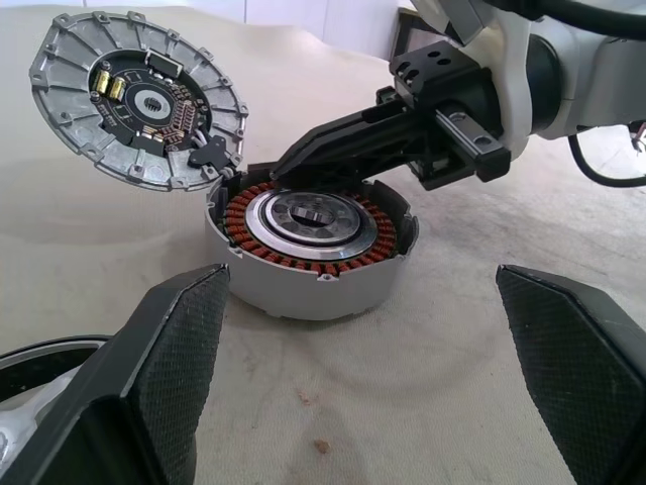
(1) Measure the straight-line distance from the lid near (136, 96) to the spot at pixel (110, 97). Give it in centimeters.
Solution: 1.0 centimeters
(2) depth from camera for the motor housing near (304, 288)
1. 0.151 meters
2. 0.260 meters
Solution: 1.
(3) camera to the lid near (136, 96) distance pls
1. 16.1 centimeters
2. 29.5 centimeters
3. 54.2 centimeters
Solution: 1.
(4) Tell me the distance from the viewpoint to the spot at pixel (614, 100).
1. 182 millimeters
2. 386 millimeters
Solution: 1.
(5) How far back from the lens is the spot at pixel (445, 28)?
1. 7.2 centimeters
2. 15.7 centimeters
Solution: 2.
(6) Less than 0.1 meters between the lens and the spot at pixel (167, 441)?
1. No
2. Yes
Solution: 2.
